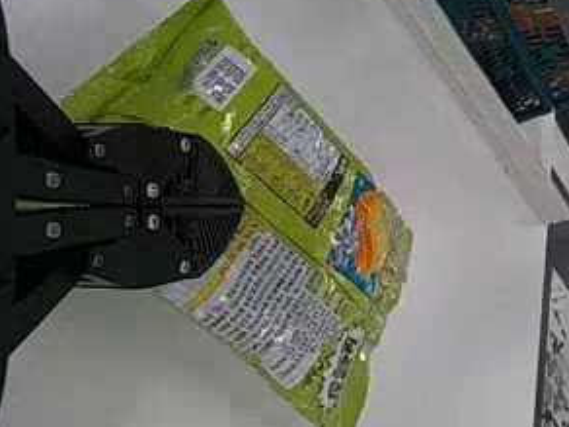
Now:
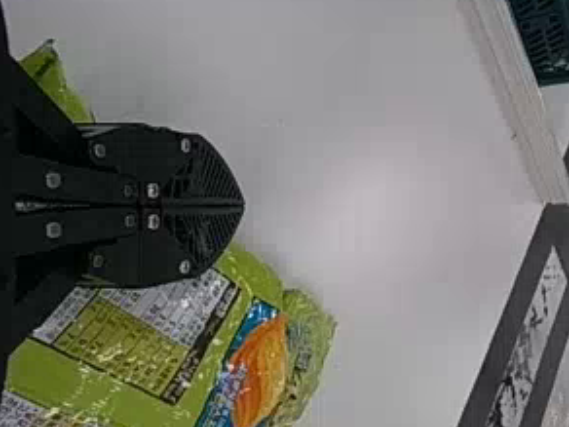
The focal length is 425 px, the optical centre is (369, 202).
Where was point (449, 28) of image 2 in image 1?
[434, 92]
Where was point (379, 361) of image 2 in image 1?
[450, 397]
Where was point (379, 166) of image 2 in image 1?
[410, 219]
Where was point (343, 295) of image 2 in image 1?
[409, 339]
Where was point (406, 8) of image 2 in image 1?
[399, 85]
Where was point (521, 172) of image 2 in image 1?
[520, 200]
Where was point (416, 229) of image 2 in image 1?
[450, 268]
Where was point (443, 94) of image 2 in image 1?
[443, 148]
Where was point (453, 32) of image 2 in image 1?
[438, 95]
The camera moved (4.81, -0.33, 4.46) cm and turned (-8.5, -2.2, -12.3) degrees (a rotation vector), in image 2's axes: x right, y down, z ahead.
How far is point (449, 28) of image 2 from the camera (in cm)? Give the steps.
Same point in image 1: (434, 92)
Lens distortion: small
Corrected for the turn = (434, 92) rotated by (8.5, 2.2, 12.3) degrees = (485, 40)
Shift in x = 485 - 449 = 36 px
Pixels from centre = 485 - 369 = 116 px
Depth = (focal length * move right - pixels from centre * move ahead) / shift = (425 * 4.81 - 116 * 4.46) / 36 = (2044.25 - 517.36) / 36 = 1526.89 / 36 = 42.4 cm
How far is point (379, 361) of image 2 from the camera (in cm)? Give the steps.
Same point in image 1: (450, 397)
Lens distortion: small
Corrected for the turn = (450, 397) rotated by (8.5, 2.2, 12.3) degrees = (427, 340)
Shift in x = 427 - 379 = 48 px
Pixels from centre = 427 - 369 = 58 px
Depth = (focal length * move right - pixels from centre * move ahead) / shift = (425 * 4.81 - 58 * 4.46) / 48 = (2044.25 - 258.68) / 48 = 1785.57 / 48 = 37.2 cm
